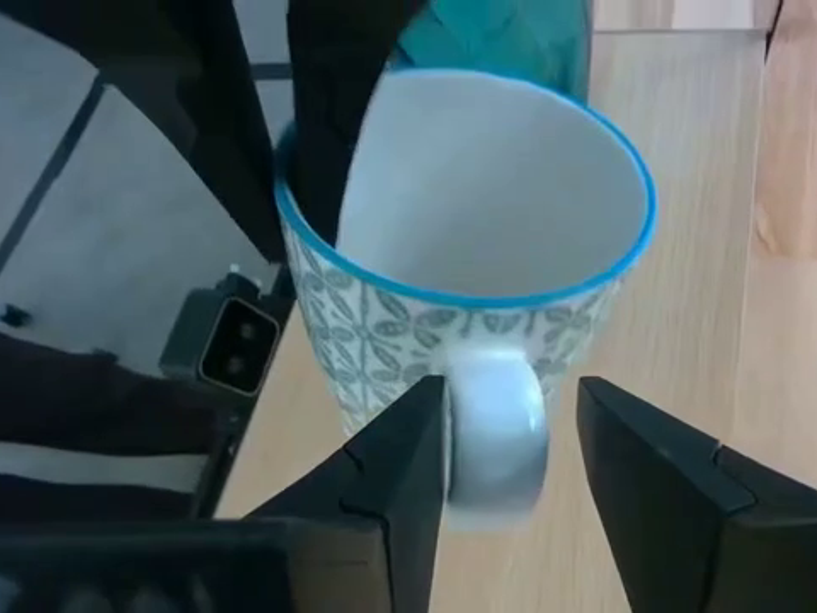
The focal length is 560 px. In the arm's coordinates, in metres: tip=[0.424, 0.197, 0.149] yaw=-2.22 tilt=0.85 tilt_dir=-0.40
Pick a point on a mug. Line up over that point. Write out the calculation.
Mug: at (446, 184)
Going straight down, the gripper lands at: (526, 399)
Error right in the picture: about -0.021 m
Error up in the picture: about 0.063 m
Picture right, in the arm's axes = (cos(yaw), sin(yaw)) = (cos(-2.22), sin(-2.22)) = (-0.605, -0.797)
Picture up, in the arm's axes = (-sin(yaw), cos(yaw)) = (0.797, -0.605)
Move = error right * picture right + error up * picture up = -0.021 * (-0.605, -0.797) + 0.063 * (0.797, -0.605) = (0.063, -0.021) m
New position = tip + move = (0.424, 0.197) + (0.063, -0.021) = (0.487, 0.176) m
Distance to move = sqrt(0.063^2 + (-0.021)^2) = 0.066 m
Lined up to begin with (within 0.02 m)? 0.066 >= 0.02, so no
